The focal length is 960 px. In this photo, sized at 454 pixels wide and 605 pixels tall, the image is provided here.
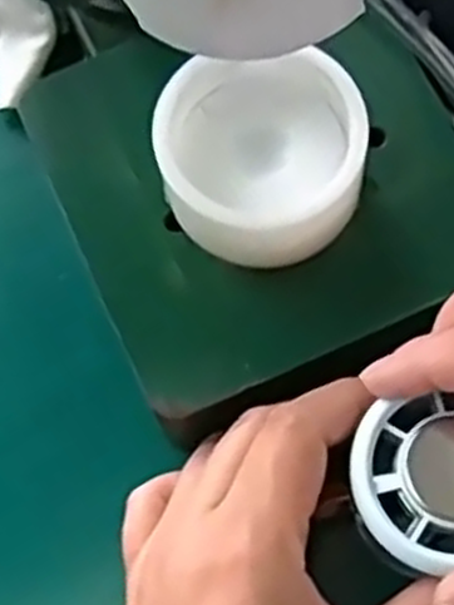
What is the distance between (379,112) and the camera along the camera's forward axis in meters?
0.307

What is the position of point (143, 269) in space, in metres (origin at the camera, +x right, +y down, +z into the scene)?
(-0.025, -0.010, 0.293)

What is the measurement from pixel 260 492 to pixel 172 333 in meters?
0.062

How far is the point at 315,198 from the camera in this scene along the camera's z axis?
0.914 ft

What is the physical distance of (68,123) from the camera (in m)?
0.306

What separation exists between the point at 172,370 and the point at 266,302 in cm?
3.5

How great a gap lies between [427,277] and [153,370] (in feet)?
0.288

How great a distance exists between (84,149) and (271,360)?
0.290ft

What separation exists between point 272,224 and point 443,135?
0.231 feet

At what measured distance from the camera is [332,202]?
280 mm

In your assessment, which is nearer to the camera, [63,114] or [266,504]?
[266,504]

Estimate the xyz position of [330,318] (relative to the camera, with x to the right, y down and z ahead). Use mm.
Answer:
(31, 5, 288)

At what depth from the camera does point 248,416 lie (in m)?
0.276

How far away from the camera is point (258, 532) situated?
9.43 inches

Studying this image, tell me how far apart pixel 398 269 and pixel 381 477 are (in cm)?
6.8

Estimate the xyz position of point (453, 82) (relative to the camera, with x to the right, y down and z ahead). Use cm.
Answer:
(7.3, -7.1, 31.0)

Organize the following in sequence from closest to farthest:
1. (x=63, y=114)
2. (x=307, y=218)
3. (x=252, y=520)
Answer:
(x=252, y=520), (x=307, y=218), (x=63, y=114)

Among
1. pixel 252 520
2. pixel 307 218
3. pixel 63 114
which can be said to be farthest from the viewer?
pixel 63 114

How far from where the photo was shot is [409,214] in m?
0.297

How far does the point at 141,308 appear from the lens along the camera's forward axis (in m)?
0.289

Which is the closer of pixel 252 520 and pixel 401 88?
pixel 252 520

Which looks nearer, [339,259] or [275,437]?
[275,437]

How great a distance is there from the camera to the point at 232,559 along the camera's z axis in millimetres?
237
